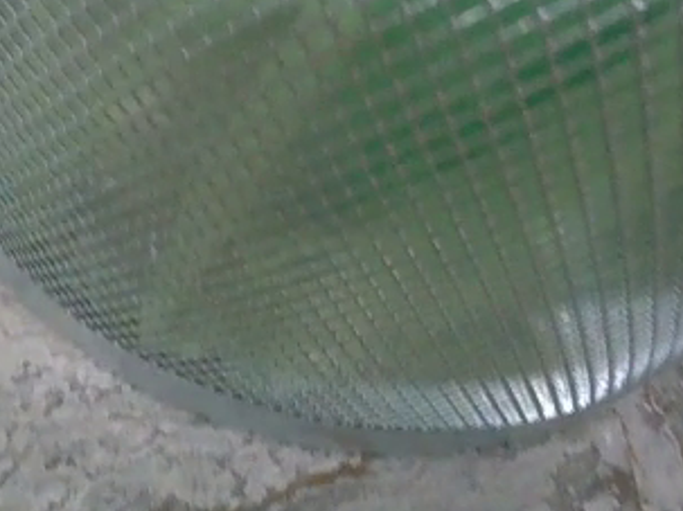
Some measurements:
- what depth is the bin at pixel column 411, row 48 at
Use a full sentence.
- Judging by eye, the bin at pixel column 411, row 48 is 8.5 centimetres from the camera.
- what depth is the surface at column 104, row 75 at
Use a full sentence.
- Judging by eye, the surface at column 104, row 75 is 10.2 centimetres from the camera.
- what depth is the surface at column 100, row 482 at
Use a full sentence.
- Judging by eye, the surface at column 100, row 482 is 15.9 centimetres from the camera.
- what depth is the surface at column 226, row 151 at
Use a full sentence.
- Judging by eye, the surface at column 226, row 151 is 10.5 centimetres from the camera.
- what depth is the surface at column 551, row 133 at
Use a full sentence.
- Judging by eye, the surface at column 551, row 133 is 9.3 centimetres from the camera.
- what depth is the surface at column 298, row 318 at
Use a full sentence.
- Judging by eye, the surface at column 298, row 318 is 13.1 centimetres from the camera.
